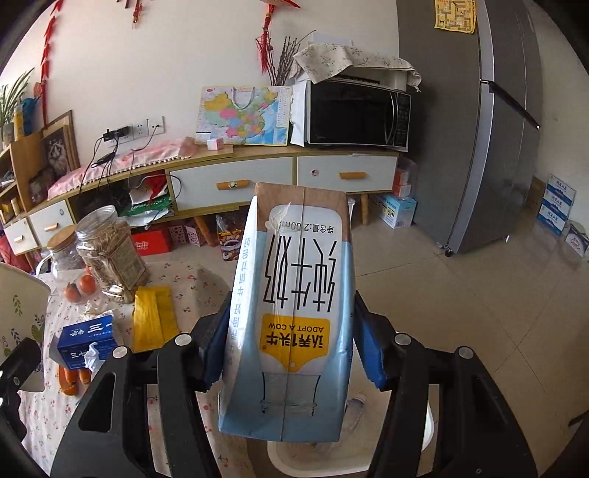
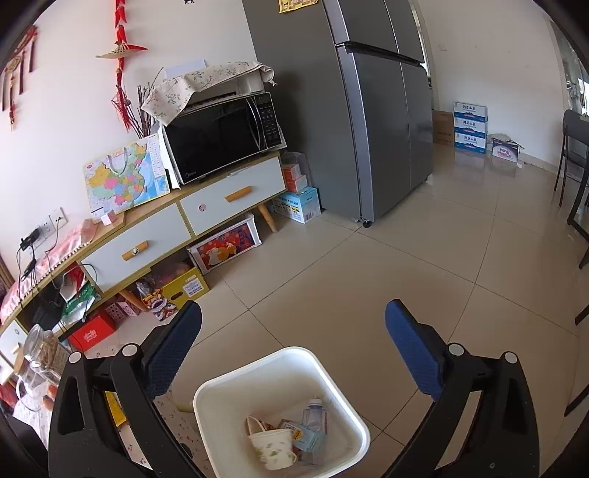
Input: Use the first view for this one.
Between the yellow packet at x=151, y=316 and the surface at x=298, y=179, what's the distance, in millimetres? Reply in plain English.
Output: Roughly 742 mm in a straight line.
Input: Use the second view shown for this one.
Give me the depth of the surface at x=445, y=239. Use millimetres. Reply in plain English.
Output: Its depth is about 851 mm.
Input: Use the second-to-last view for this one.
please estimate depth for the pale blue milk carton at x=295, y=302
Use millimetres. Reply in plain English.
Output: 89 mm.
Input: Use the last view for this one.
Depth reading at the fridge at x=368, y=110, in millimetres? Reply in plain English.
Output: It's roughly 740 mm from the lens.
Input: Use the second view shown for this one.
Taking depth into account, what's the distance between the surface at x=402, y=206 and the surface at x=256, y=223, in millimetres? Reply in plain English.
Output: I get 798 mm.
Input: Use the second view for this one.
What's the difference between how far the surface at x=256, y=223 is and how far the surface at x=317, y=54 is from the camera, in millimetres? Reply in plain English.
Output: It's 487 mm farther away.
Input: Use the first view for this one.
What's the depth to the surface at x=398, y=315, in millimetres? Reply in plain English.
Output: I'd say 677 mm.
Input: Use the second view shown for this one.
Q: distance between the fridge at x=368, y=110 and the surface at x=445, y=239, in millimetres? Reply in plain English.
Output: Estimated: 637 mm.
